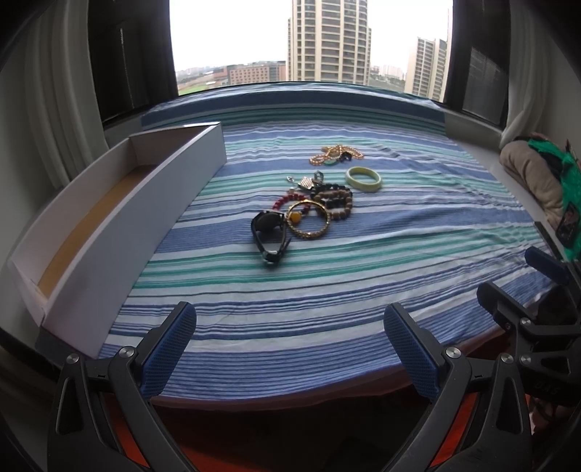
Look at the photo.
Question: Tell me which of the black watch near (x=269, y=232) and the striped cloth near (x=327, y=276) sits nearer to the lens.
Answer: striped cloth

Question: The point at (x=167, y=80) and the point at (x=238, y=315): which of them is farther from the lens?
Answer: point at (x=167, y=80)

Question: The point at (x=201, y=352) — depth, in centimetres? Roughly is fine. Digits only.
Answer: 20

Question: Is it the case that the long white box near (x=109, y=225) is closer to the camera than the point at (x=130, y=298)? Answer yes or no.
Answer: yes

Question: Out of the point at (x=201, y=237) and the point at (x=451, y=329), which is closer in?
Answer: point at (x=451, y=329)

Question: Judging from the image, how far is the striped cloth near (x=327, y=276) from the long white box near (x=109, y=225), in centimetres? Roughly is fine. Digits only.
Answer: 27

